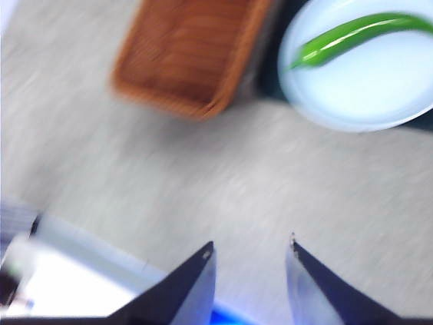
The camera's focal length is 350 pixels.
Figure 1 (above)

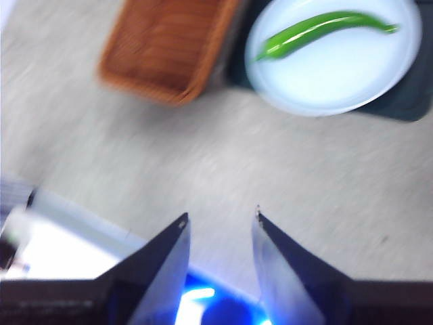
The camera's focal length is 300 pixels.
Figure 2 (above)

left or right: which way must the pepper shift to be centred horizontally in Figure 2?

Left

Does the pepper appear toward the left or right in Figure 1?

Right

